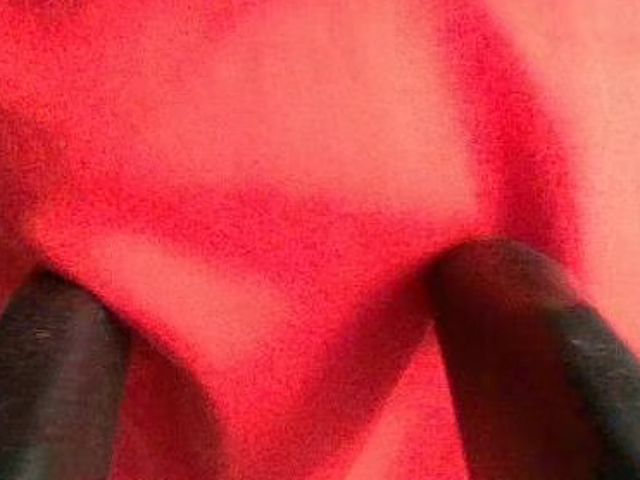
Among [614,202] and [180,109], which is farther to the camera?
[614,202]

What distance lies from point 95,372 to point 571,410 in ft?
0.149

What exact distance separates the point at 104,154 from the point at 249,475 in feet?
0.161

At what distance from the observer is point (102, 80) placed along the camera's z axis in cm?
7.3

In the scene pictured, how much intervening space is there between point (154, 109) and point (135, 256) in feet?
0.053

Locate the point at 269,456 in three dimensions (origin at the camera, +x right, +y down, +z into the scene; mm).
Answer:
(-7, 30, 96)

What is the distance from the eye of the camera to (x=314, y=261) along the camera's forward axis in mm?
88

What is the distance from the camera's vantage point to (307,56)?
0.276 feet

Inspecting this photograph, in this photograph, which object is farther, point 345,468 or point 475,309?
point 345,468

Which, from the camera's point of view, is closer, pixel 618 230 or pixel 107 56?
pixel 107 56

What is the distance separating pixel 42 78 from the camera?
0.233 ft

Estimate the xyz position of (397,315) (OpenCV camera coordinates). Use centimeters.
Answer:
(1.0, 1.0, 9.9)

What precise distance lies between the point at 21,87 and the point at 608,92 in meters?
0.081

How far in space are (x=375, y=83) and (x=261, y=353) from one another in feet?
0.121

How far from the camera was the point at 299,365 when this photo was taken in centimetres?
9.3

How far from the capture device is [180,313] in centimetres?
7.9

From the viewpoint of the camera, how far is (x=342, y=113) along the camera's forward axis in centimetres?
8.6

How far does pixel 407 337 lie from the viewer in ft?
0.333

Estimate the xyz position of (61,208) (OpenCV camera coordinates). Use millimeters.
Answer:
(-28, -3, 72)

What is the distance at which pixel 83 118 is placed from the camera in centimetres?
7.2

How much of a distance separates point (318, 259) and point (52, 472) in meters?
0.042
